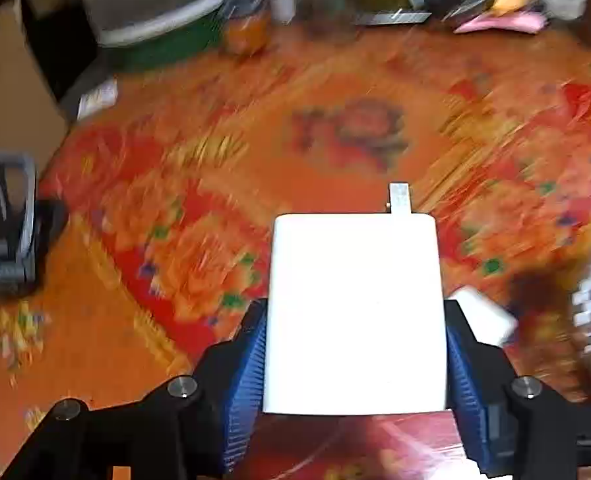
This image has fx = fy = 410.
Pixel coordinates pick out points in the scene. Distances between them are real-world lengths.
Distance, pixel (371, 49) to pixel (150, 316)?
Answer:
That's roughly 42.5 cm.
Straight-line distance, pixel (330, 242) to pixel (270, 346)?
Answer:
I get 3.3 cm.
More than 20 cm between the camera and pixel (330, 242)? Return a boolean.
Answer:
false
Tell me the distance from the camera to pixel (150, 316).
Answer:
Pixel (150, 316) sits about 28.8 cm away.
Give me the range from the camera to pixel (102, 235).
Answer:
35.1 cm, roughly.
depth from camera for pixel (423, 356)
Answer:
I'd say 9.6 cm.
